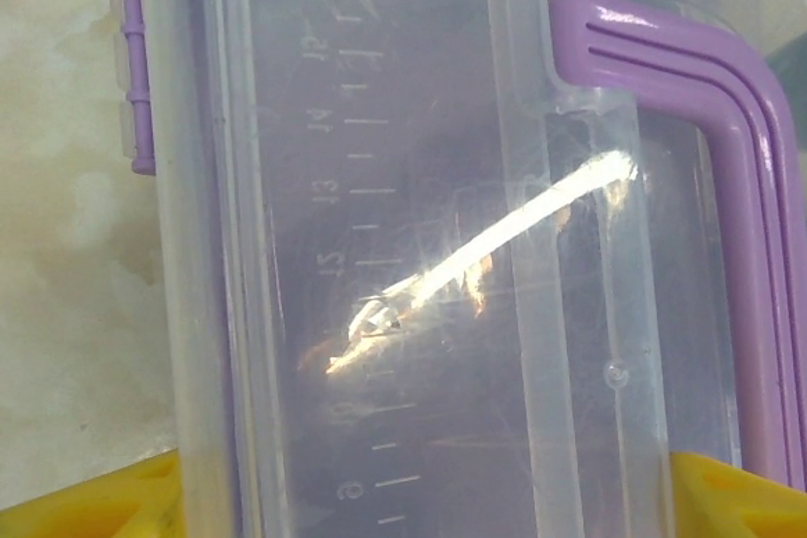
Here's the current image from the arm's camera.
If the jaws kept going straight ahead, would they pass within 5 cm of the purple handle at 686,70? No
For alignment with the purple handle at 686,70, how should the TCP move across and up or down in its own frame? Move 5.1 cm right and 6.2 cm up.
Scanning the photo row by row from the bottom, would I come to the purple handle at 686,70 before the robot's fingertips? No.
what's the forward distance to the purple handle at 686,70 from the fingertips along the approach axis Roughly 5.2 cm ahead of the tips.
